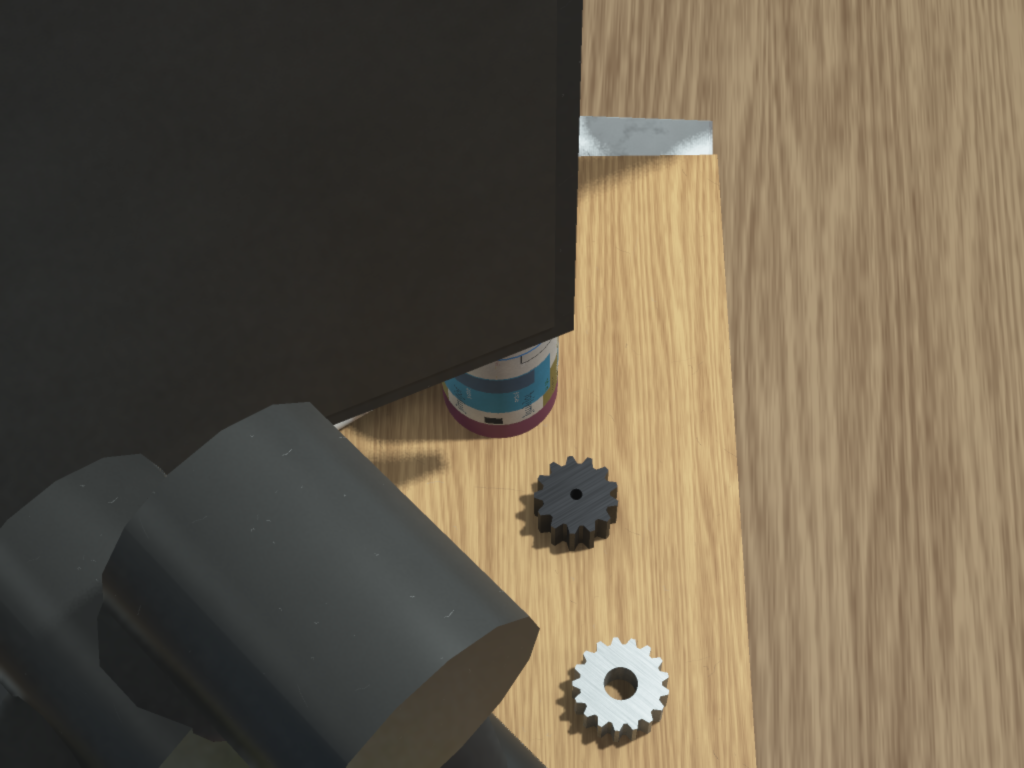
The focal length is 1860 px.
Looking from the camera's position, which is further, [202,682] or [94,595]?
[94,595]

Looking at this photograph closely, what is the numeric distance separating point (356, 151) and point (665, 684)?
1.088 feet

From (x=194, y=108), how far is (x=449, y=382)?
0.337 meters

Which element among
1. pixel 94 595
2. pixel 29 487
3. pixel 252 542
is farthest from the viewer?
pixel 29 487

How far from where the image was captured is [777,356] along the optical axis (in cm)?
158.3

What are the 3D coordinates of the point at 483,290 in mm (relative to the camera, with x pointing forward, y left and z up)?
(705, 11, 35)

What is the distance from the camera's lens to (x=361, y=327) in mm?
690

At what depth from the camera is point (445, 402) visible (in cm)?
89.5

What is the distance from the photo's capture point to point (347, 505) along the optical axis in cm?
40.2

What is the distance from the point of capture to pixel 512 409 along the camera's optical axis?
2.826 ft

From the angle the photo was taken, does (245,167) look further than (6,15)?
Yes

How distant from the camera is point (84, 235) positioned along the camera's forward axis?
569mm

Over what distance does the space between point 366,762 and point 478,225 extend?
0.306 m

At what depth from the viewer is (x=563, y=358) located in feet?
2.975

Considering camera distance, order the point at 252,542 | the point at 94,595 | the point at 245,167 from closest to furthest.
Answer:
the point at 252,542 < the point at 94,595 < the point at 245,167

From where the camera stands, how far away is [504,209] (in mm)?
660

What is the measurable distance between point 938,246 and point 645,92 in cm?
30.1

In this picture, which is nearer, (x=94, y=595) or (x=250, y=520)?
(x=250, y=520)

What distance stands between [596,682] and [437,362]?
0.172 metres

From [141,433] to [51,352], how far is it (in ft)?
0.259

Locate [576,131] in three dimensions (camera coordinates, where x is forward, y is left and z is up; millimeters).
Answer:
(637, -22, 86)

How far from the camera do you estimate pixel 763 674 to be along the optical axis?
1.459 meters

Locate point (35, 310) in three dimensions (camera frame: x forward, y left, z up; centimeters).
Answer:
(59.2, 15.2, 2.3)
